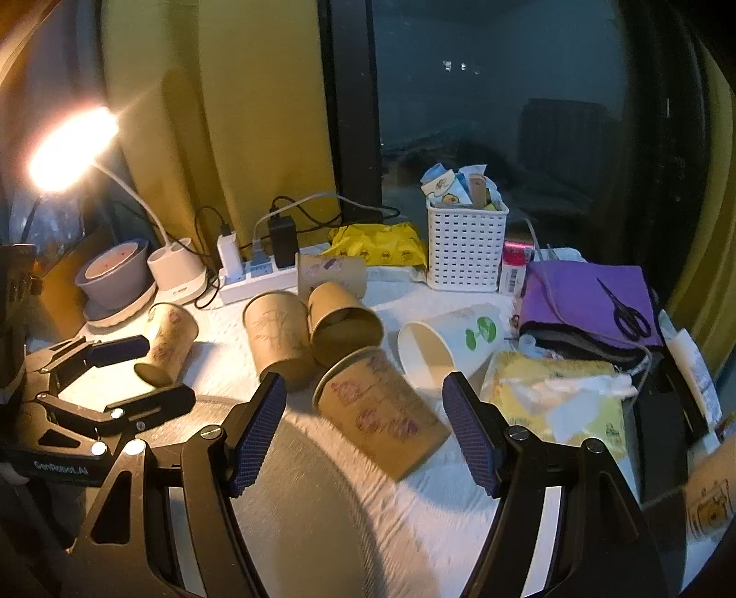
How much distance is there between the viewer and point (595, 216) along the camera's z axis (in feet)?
1.757

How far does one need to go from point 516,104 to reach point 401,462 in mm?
591

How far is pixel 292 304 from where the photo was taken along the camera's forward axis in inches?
10.84

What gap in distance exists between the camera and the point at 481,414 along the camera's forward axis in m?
0.084

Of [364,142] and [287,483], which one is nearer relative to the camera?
[287,483]

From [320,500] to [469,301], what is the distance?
0.289 m

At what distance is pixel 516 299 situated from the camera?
0.339 meters

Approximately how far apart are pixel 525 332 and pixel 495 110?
40.4cm

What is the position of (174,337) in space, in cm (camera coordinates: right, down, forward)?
(-20.7, 4.0, 25.8)

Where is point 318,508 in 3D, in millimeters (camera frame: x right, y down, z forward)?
(-33, 148, 161)

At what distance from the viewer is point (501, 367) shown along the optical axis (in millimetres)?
203

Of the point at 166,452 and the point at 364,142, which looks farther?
the point at 364,142

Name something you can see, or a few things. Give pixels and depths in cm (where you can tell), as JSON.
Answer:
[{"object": "white cup", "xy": [449, 345], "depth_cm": 20.3}, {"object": "power strip", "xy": [255, 278], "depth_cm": 38.6}, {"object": "white basket", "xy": [465, 246], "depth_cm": 32.9}, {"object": "bowl", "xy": [113, 273]}, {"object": "lit desk lamp", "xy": [177, 271], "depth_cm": 39.7}]

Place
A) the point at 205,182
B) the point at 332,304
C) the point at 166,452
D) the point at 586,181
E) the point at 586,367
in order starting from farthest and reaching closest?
the point at 586,181 → the point at 205,182 → the point at 332,304 → the point at 586,367 → the point at 166,452

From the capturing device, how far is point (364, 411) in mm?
172

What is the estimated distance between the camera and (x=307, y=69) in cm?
26.4

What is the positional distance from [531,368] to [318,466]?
18.2 cm

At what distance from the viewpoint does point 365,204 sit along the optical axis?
0.441 meters
